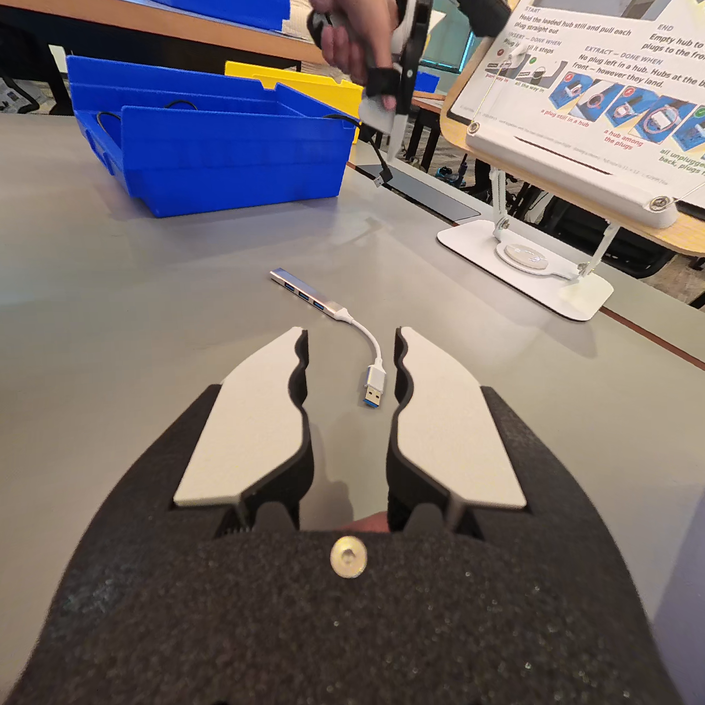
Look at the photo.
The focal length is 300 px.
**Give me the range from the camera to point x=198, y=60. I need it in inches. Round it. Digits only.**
23

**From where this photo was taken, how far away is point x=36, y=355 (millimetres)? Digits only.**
193

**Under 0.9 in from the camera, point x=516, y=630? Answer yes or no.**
no

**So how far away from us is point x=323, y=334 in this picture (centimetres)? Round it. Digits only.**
26

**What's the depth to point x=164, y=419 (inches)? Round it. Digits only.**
7

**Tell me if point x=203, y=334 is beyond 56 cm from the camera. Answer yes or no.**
no

